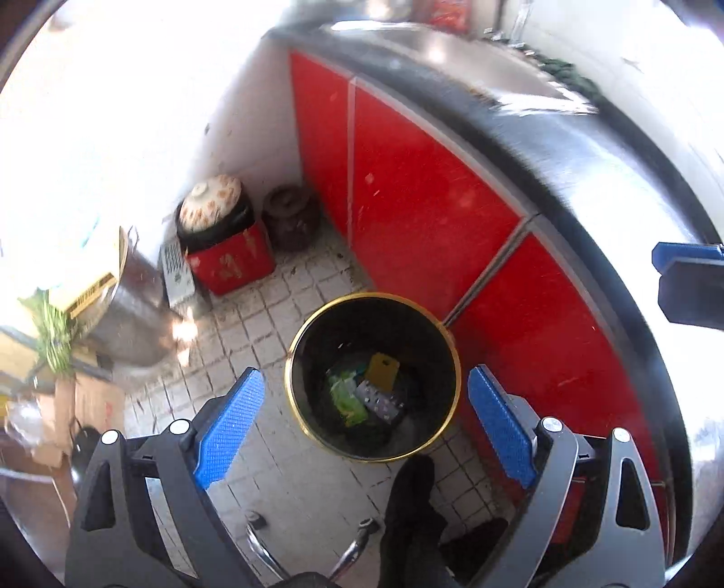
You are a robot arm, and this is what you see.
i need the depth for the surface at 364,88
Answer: roughly 37.6 cm
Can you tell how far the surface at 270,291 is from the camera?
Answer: roughly 97.7 cm
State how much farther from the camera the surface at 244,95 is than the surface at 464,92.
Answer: roughly 38.1 cm
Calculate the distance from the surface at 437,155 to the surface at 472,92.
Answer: roughly 10.3 cm
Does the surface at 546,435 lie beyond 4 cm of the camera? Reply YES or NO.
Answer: YES
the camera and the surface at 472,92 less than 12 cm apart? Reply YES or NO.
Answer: NO
